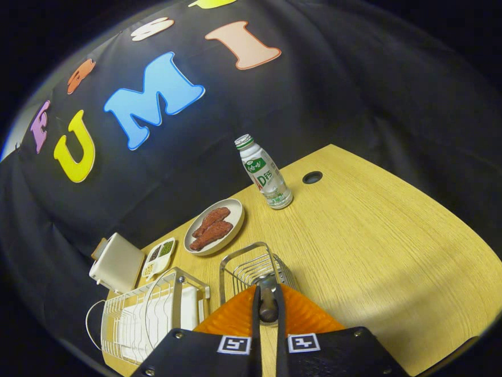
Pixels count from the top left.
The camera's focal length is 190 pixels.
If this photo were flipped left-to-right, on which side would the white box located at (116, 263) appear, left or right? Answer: right
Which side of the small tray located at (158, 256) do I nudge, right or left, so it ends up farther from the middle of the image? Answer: right
